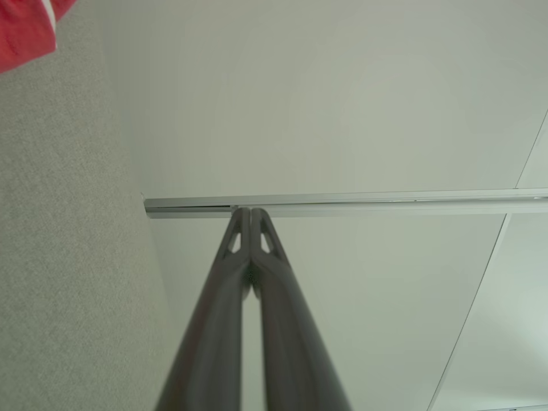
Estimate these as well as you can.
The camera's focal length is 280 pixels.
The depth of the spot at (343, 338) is 100.5 centimeters.
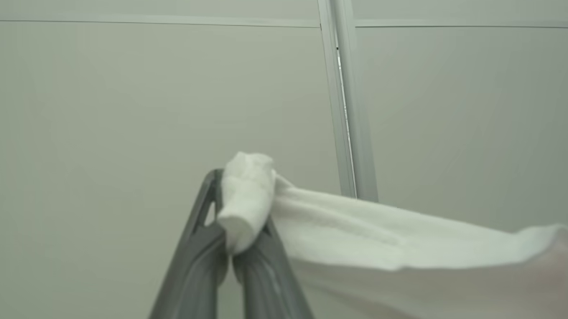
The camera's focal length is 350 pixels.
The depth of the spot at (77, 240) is 56.4 centimeters.
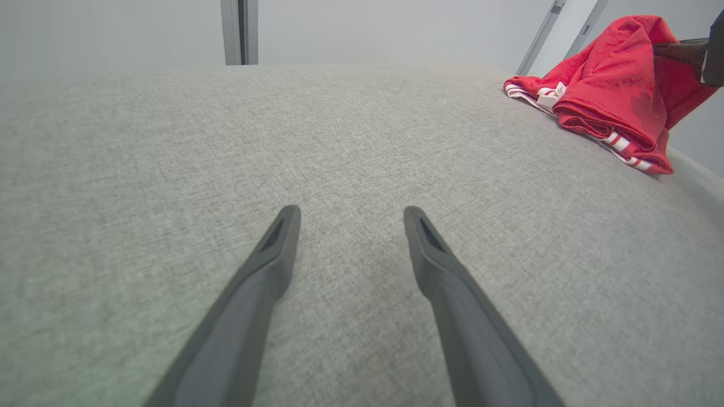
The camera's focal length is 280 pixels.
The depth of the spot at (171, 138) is 13.7 centimeters.
